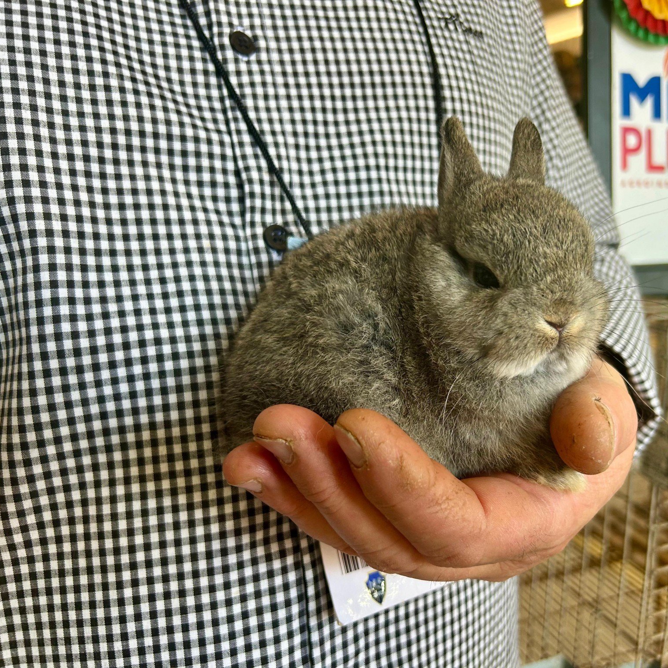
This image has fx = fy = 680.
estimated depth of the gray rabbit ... 24.6 centimeters.
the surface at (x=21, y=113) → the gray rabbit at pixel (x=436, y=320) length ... 17.7 centimeters.
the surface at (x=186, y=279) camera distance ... 27.5 centimeters.
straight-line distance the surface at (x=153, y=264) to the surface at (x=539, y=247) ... 15.3 centimeters.
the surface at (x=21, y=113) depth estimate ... 25.8 centimeters.
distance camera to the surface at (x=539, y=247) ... 24.3 centimeters.
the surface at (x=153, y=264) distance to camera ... 27.2 centimeters.
